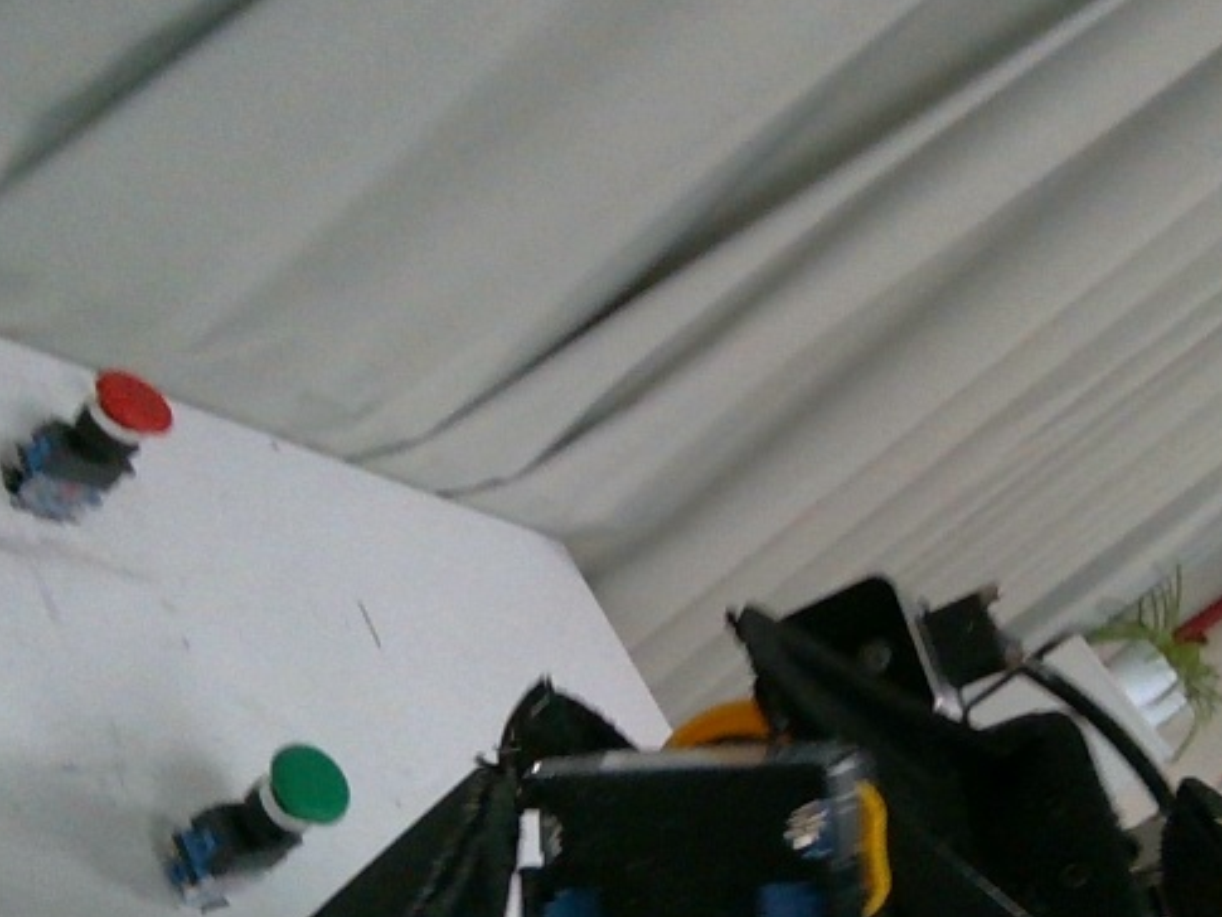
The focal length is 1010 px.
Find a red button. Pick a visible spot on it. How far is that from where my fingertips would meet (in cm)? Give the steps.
Where the fingertips would meet: pixel (825, 771), depth ~ 10.2 cm
Red button: pixel (89, 439), depth ~ 46.7 cm
Ahead = object depth - fingertip depth = 46.7 - 10.2 = 36.5 cm
Right of the fingertips ~ -31.2 cm
Down from the fingertips ~ -7.7 cm
Straight-line distance = sqrt(ahead**2 + right**2 + down**2) = sqrt(36.5**2 + (-31.2)**2 + (-7.7)**2) = 48.6 cm
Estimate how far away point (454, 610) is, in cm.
76.2
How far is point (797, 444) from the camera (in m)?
1.018
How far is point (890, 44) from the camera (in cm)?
64.5
